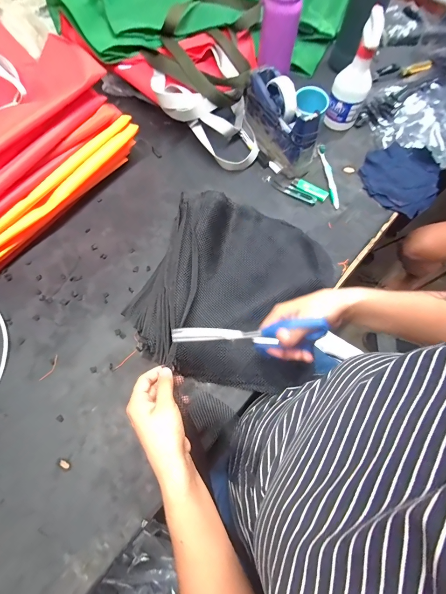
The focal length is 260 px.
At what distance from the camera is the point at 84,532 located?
1.133 ft

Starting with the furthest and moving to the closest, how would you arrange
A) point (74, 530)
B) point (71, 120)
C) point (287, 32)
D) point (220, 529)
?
1. point (287, 32)
2. point (71, 120)
3. point (74, 530)
4. point (220, 529)

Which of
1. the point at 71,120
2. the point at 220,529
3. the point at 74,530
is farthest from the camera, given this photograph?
the point at 71,120

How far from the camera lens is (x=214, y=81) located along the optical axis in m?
0.555

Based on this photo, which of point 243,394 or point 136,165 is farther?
point 136,165

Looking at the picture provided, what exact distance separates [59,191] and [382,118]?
29.58 inches

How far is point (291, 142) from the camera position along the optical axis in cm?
51.8

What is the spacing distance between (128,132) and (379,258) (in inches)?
52.35

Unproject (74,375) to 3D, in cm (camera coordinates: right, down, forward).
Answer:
(-23.7, 12.6, 42.0)

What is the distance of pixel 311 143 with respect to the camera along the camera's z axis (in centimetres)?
52.7

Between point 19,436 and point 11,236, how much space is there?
33.9 centimetres

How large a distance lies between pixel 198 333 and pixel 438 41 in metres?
1.052

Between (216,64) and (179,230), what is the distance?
453mm

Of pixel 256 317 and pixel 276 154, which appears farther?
pixel 276 154

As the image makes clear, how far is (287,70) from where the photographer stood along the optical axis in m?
0.625

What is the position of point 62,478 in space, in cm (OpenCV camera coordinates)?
(-22.4, 25.4, 36.8)

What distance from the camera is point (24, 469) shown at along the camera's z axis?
14.64 inches

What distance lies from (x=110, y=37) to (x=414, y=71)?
2.505ft

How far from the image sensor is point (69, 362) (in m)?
0.426

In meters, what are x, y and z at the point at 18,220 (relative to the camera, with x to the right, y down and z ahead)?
(-0.372, -0.140, 0.479)

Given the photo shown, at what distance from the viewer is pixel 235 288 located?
1.445ft

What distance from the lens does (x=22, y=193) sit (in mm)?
468
